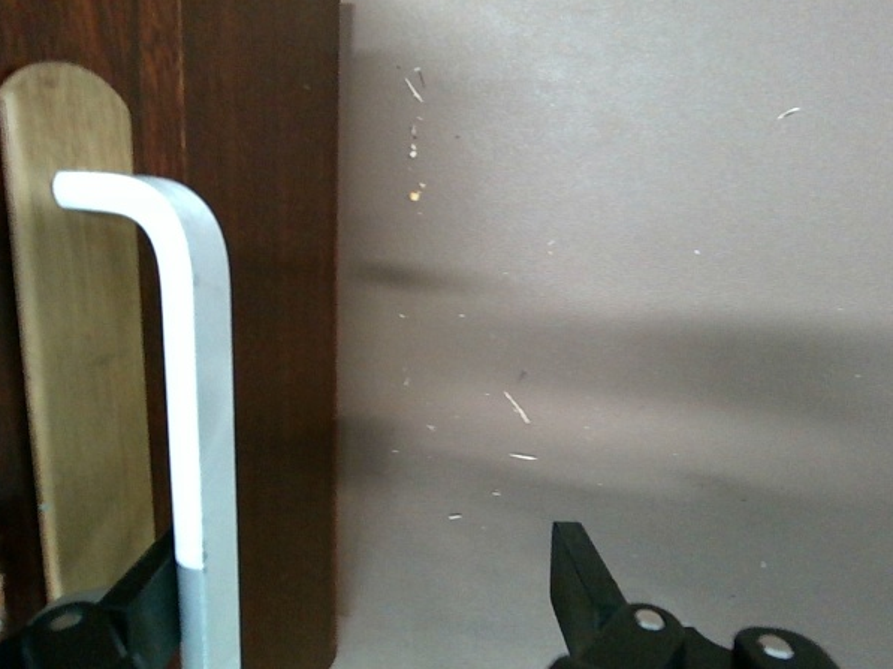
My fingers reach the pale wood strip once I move 6.9 centimetres left, 6.3 centimetres up and 2.6 centimetres back.
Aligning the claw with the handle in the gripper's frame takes 3.4 centimetres left and 4.9 centimetres up.
